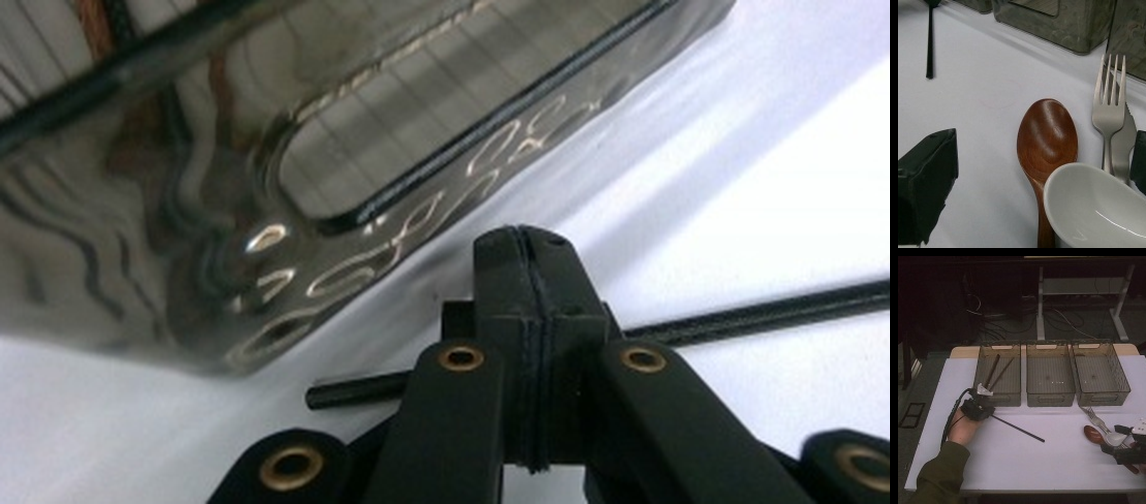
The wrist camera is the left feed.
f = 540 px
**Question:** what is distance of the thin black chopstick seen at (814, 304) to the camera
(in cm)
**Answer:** Somewhere near 10.8 centimetres.

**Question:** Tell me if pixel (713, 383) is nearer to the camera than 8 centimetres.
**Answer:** No

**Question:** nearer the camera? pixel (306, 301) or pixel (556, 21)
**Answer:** Pixel (306, 301) is closer.

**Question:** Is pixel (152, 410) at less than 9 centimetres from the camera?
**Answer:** No

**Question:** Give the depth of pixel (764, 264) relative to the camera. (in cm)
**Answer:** 11.2 centimetres.

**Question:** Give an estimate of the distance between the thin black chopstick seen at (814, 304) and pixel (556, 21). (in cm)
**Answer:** Somewhere around 8.7 centimetres.

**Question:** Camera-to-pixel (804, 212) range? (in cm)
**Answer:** 11.5 centimetres or so.

